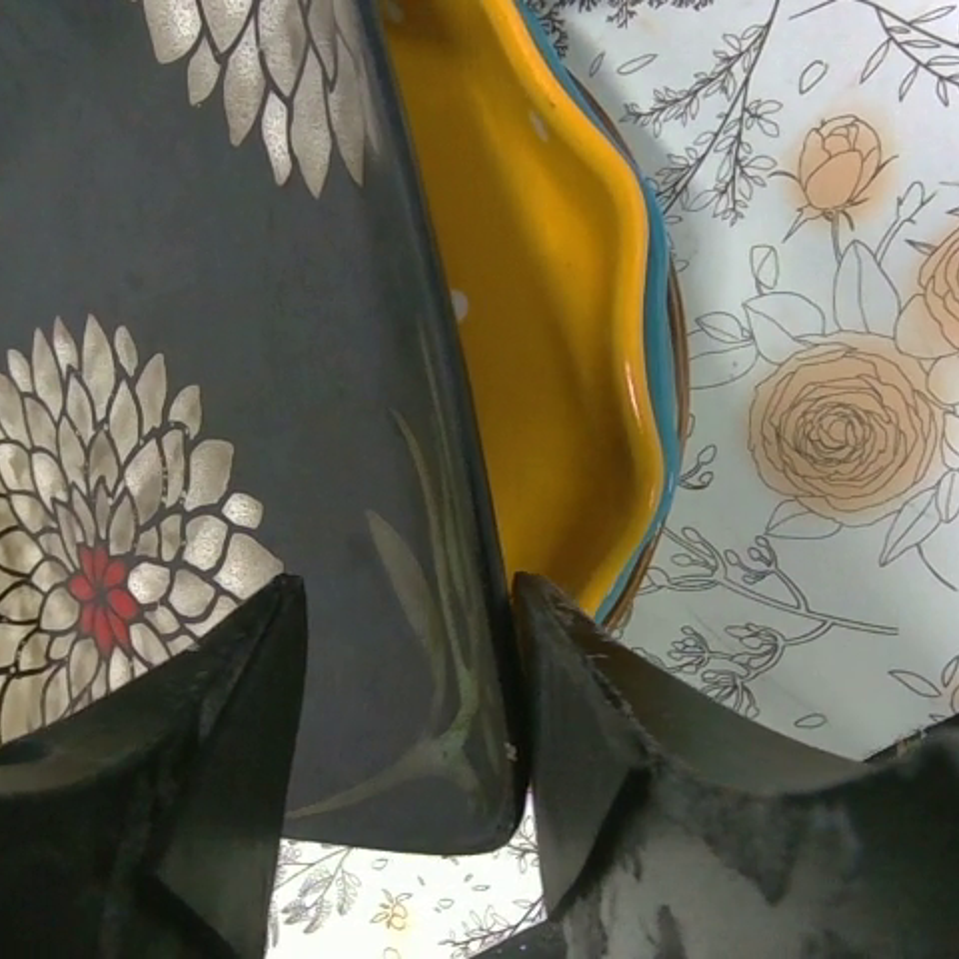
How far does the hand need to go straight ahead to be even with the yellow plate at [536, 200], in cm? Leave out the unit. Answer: 5.9
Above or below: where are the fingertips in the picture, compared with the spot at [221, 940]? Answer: above
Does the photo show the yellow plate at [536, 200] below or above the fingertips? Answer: above
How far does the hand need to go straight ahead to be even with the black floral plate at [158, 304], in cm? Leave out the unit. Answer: 7.0
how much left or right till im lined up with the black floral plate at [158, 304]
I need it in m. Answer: 0.055 to the left
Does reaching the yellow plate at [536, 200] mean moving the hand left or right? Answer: right
